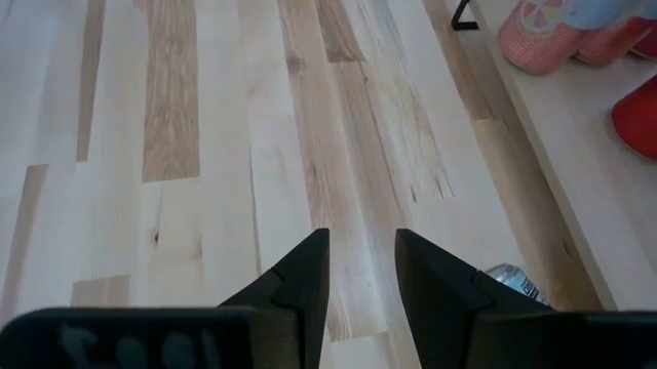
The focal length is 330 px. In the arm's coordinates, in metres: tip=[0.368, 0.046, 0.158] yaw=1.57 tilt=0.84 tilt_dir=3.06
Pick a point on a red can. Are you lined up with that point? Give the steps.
Red can: at (634, 109)
Going straight down, the gripper lands at: (327, 308)
Offset right in the image: about 0.248 m
Offset up in the image: about 0.149 m
Image right, in the arm's axes = (cos(yaw), sin(yaw)) = (cos(1.57), sin(1.57)) = (0.001, 1.000)
Image up, in the arm's axes = (-sin(yaw), cos(yaw)) = (-1.000, 0.001)
Move = offset right * image right + offset up * image up = 0.248 * (0.001, 1.000) + 0.149 * (-1.000, 0.001) = (-0.149, 0.248) m
New position = tip + move = (0.368, 0.046) + (-0.149, 0.248) = (0.219, 0.294) m
Length of the move = sqrt((-0.149)^2 + 0.248^2) = 0.289 m
Lined up (within 0.02 m)? 0.289 >= 0.02, so no
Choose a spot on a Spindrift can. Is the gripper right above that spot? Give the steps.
Spindrift can: at (546, 29)
Going straight down, the gripper lands at: (327, 308)
Offset right in the image: about 0.168 m
Offset up in the image: about 0.202 m
Image right, in the arm's axes = (cos(yaw), sin(yaw)) = (cos(1.57), sin(1.57)) = (0.001, 1.000)
Image up, in the arm's axes = (-sin(yaw), cos(yaw)) = (-1.000, 0.001)
Move = offset right * image right + offset up * image up = 0.168 * (0.001, 1.000) + 0.202 * (-1.000, 0.001) = (-0.202, 0.168) m
New position = tip + move = (0.368, 0.046) + (-0.202, 0.168) = (0.166, 0.214) m
Length of the move = sqrt((-0.202)^2 + 0.168^2) = 0.263 m
Lined up (within 0.02 m)? 0.263 >= 0.02, so no
